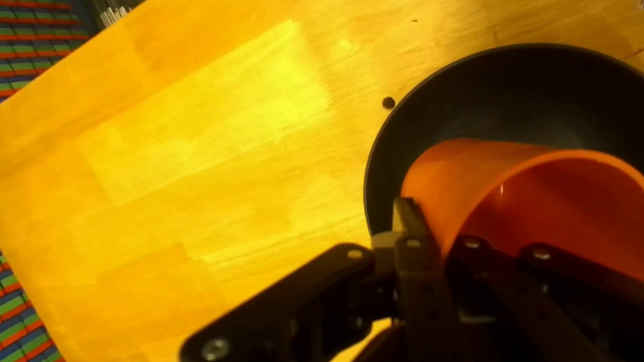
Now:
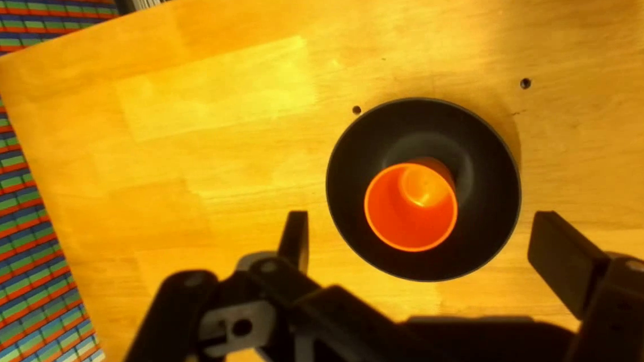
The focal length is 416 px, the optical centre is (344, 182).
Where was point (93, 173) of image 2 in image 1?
[76, 256]
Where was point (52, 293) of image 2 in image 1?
out of view
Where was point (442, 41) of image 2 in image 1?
out of view
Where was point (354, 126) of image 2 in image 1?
[389, 121]
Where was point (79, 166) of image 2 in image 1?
[59, 251]
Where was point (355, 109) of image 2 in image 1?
[387, 102]
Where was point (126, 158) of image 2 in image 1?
[108, 231]
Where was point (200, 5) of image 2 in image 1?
[157, 13]
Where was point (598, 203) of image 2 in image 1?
out of view
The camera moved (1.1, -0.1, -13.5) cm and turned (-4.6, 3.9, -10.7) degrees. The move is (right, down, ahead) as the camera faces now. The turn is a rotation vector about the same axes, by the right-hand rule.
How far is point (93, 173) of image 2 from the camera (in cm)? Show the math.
Same point in image 1: (76, 256)
Lens distortion: small
With the camera's turn undone = (76, 256) rotated by (4.6, -3.9, 10.7) degrees = (30, 169)
Shift in x = 30 - 93 = -63 px
Pixels from centre = 30 - 344 = -314 px
Depth = (focal length × move right - pixels from centre × move ahead) / shift = (416 × 1.1 - (-314) × (-13.5)) / (-63) = (457.6 - 4239) / (-63) = -3781.4 / (-63) = 60.0 cm
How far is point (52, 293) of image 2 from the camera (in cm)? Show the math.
Same point in image 1: out of view, so can't triangulate
Depth ≈ 93.6 cm
